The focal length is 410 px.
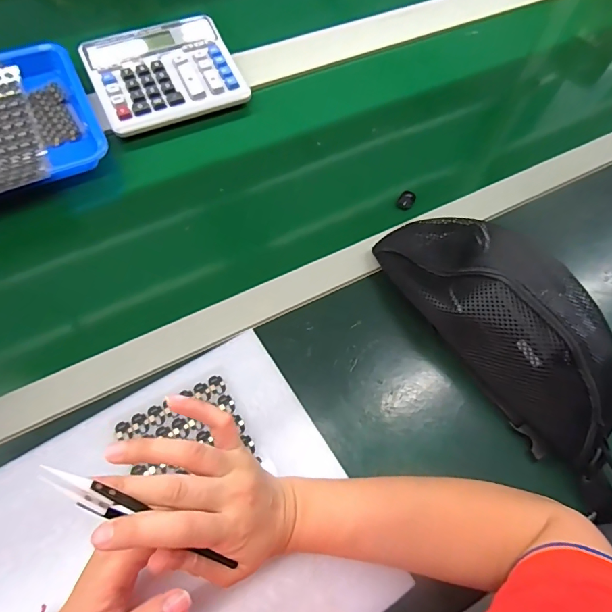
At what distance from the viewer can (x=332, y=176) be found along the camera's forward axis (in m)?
0.959

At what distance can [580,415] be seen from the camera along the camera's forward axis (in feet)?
1.161

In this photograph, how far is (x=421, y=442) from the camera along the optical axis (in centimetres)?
38.6

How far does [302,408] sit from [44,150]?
453mm

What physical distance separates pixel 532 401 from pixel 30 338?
1.384 m

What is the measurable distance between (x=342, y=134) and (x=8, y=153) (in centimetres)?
62.3

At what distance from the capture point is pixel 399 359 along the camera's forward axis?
1.373ft

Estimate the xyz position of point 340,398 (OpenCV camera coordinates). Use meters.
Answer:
(0.033, 0.088, 0.391)

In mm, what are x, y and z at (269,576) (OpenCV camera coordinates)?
(-29, 213, 322)

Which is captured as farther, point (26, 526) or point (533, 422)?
point (533, 422)

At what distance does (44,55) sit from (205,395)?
21.38 inches

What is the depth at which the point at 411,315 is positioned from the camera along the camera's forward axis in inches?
17.23

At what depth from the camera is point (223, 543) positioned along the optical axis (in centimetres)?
24.1

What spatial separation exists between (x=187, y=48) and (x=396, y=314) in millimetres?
475

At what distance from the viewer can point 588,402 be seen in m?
0.349

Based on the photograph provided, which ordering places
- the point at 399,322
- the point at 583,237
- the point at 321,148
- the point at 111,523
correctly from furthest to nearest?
the point at 321,148, the point at 583,237, the point at 399,322, the point at 111,523

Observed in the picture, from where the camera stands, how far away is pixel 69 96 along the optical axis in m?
0.550

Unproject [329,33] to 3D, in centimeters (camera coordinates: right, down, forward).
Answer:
(3.8, -44.3, 67.0)

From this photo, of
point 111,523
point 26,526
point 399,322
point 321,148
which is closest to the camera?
point 111,523

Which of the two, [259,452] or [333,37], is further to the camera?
[333,37]

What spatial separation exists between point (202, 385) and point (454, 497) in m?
0.236

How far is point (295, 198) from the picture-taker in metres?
0.965
